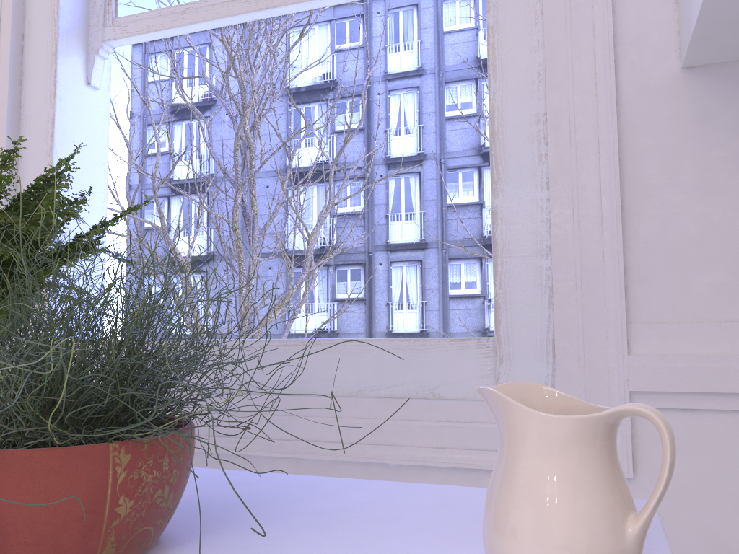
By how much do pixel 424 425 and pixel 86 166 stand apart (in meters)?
1.08

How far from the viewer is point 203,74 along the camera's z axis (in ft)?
11.0

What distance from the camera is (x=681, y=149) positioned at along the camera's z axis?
1.02m

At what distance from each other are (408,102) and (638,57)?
3.82 m

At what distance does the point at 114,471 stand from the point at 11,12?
1.46m

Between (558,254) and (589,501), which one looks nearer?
(589,501)

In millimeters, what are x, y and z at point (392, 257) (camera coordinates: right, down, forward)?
(172, -145, 4690)

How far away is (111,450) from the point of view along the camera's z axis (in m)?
0.51

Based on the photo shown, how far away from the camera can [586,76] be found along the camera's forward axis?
3.52 feet

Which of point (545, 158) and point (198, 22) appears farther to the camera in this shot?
point (198, 22)

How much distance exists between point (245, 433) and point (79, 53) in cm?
105

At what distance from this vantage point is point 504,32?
3.83 feet

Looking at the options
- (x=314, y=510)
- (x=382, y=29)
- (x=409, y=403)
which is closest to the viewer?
(x=314, y=510)

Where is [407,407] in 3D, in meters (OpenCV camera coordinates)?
(0.07, 0.23, 1.13)

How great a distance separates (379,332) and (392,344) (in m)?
3.50

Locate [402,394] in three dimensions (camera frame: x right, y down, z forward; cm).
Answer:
(6, 22, 117)

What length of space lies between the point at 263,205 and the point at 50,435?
4655 mm

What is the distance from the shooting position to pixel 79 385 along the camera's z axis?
0.57 metres

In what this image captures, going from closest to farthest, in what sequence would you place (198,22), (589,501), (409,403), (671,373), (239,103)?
(589,501) → (671,373) → (409,403) → (198,22) → (239,103)

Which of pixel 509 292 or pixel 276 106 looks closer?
pixel 509 292

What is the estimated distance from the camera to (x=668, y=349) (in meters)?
0.99

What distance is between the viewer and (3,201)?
4.93 ft

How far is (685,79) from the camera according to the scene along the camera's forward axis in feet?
3.37
